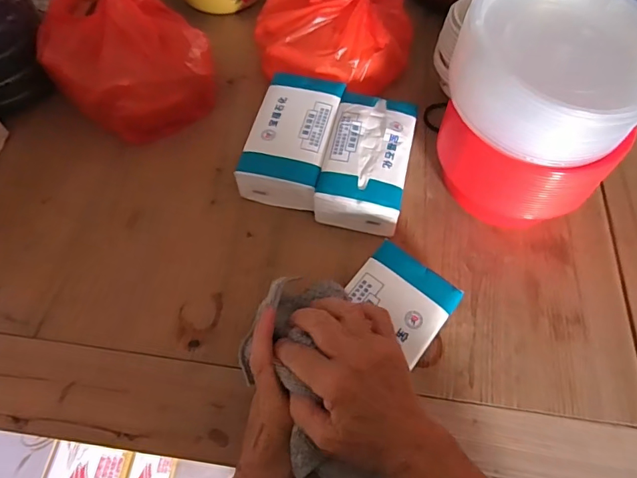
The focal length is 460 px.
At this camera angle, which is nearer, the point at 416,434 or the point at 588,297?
the point at 416,434

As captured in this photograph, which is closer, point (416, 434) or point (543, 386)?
point (416, 434)

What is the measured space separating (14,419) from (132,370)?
0.348 ft

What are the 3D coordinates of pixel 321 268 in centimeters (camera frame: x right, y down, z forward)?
(0.4, 3.1, 49.2)

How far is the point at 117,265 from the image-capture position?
19.20 inches

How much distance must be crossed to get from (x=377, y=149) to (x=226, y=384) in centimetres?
27.8

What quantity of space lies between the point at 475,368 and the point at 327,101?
32.6 centimetres

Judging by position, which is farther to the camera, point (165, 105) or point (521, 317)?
point (165, 105)

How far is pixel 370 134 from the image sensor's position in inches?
19.39

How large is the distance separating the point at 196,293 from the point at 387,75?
1.211 feet

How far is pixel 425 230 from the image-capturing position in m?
0.511

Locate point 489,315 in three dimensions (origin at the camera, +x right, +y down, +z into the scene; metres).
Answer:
(0.174, 0.077, 0.462)

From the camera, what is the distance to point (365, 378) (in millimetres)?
342

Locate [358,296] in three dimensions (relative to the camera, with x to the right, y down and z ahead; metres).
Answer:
(0.036, 0.051, 0.412)

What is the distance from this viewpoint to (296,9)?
1.898ft

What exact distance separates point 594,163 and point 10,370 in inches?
22.48

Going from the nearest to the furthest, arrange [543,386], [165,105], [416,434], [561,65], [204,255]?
1. [416,434]
2. [561,65]
3. [543,386]
4. [204,255]
5. [165,105]

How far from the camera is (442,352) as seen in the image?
0.447m

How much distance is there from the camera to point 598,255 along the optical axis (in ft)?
1.600

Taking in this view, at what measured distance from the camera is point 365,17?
541mm

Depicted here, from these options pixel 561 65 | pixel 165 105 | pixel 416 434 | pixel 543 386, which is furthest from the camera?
pixel 165 105

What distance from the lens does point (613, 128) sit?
14.32 inches

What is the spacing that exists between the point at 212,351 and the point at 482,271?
0.945 ft
